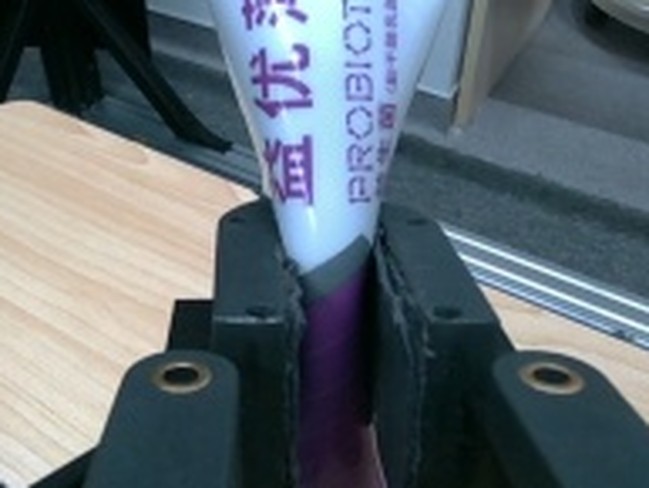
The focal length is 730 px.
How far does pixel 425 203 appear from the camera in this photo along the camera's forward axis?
4.261ft

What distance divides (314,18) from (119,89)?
1.58 metres

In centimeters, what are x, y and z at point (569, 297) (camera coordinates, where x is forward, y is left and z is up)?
(113.5, -36.4, -8.0)

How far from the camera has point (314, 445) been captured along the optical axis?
0.10 m

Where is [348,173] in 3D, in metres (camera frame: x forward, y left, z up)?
(0.086, -0.003, 0.008)

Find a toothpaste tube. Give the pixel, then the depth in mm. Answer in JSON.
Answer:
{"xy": [327, 28], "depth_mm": 78}

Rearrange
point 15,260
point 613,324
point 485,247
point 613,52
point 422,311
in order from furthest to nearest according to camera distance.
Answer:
1. point 613,52
2. point 485,247
3. point 613,324
4. point 15,260
5. point 422,311

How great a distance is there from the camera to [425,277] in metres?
0.09

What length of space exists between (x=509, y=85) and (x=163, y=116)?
71.5cm

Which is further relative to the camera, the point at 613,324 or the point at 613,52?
the point at 613,52

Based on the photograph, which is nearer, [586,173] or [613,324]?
[613,324]

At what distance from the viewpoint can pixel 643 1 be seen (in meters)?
1.16

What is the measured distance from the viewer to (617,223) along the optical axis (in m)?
1.26

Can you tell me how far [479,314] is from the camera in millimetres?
78

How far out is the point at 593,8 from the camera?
1783 mm

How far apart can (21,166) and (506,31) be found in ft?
4.01

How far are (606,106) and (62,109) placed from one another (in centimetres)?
112.5

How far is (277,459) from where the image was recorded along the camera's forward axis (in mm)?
79
